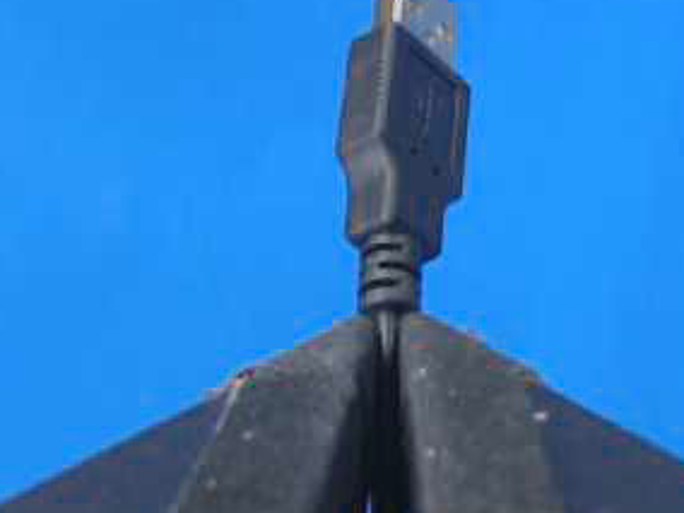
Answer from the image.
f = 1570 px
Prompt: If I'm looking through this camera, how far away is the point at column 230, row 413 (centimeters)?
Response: Its depth is about 11.5 centimeters.

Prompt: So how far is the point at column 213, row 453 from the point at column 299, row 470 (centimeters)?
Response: Best guess: 0.7 centimeters.

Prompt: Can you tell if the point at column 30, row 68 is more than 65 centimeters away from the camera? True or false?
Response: false

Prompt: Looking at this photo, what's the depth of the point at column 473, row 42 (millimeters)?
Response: About 295 millimeters.

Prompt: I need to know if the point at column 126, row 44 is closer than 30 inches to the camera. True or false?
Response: true

